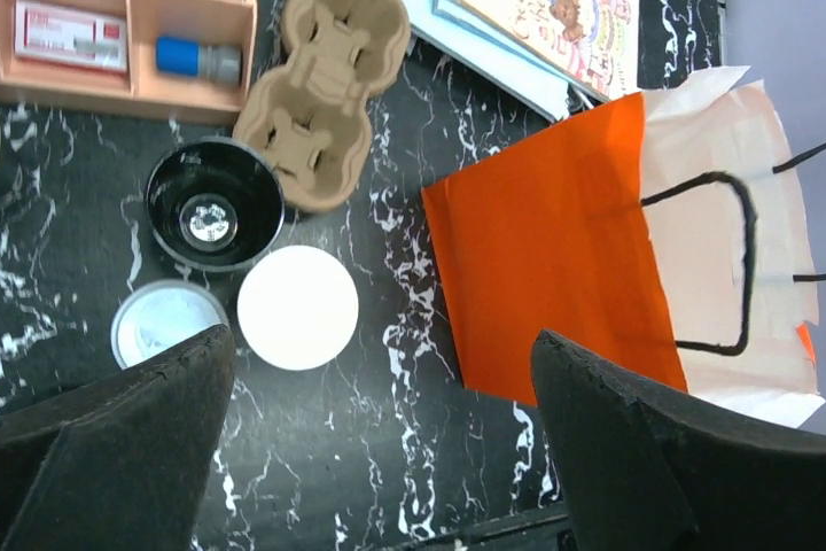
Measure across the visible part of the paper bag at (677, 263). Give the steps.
True size: about 28.3 cm
Edges: (450, 313), (806, 235)
Size in pixels = sqrt((806 - 450)^2 + (313 - 235)^2) = 364 px
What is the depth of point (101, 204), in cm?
39.0
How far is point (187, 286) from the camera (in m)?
0.40
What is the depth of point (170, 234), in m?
0.36
